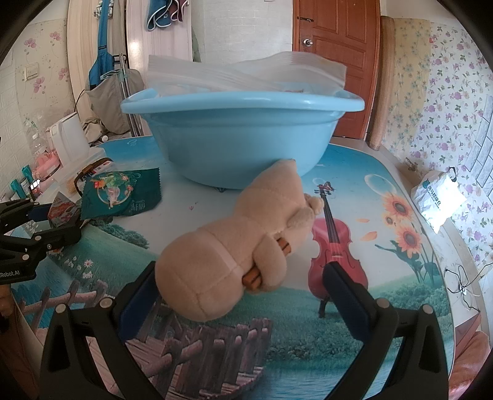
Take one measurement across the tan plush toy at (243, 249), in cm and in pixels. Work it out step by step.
Physical size: about 4.2 cm
Edge pixels: (221, 219), (274, 289)
Apparent size = sqrt((274 - 221)^2 + (289 - 219)^2) = 88 px
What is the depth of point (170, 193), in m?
0.177
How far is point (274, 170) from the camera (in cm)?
12.1
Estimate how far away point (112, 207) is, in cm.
14.3
